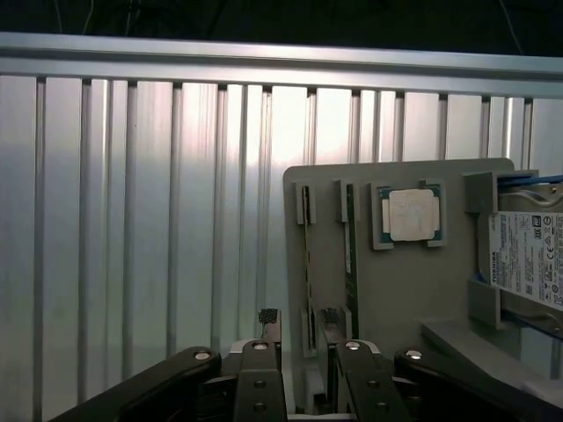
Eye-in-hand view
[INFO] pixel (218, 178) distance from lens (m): 0.310
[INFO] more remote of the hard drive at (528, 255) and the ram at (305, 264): ram
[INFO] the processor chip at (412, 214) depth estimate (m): 0.292
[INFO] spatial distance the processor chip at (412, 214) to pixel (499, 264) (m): 0.077
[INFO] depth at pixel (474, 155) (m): 0.313
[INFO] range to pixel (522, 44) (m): 1.162
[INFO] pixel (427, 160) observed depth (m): 0.312
